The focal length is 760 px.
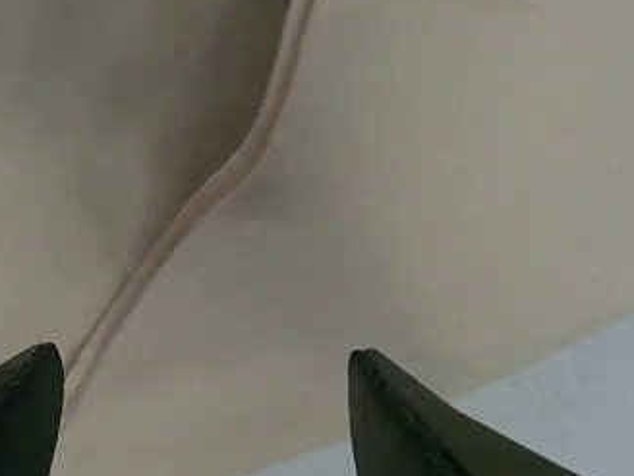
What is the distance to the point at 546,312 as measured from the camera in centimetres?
23.6

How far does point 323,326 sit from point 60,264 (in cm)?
8.4

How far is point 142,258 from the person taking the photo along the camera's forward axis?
0.238 meters

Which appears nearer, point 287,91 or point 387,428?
point 387,428

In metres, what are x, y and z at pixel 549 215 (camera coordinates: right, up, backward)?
(0.065, 0.006, -0.222)

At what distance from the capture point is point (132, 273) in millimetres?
240

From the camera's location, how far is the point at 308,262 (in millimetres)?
211

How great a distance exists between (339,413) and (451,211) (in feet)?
0.263

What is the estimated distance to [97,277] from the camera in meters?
0.236

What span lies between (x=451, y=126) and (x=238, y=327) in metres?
0.086

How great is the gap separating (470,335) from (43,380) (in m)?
0.139

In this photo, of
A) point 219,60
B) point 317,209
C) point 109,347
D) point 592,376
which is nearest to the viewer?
point 317,209

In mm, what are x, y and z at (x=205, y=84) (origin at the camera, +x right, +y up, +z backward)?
(-33, 45, -222)

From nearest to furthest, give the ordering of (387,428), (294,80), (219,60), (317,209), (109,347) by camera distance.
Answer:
(387,428) → (294,80) → (317,209) → (219,60) → (109,347)

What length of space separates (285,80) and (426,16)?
3.8 centimetres

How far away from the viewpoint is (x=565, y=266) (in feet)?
0.757

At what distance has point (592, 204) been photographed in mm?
225

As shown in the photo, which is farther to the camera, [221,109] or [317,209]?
[221,109]

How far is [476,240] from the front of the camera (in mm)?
218

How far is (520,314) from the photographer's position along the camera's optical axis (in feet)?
0.766

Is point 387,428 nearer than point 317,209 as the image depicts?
Yes

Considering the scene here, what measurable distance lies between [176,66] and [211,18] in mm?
17

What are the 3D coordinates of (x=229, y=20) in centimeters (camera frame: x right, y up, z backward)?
(-2.5, 6.2, -21.7)
